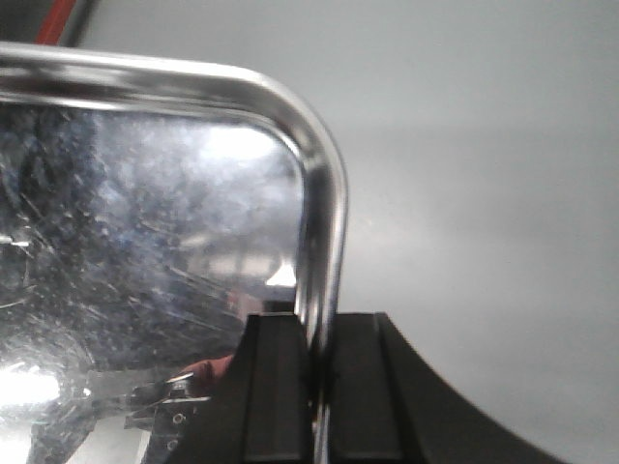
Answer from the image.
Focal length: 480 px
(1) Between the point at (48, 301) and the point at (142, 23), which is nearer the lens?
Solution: point at (48, 301)
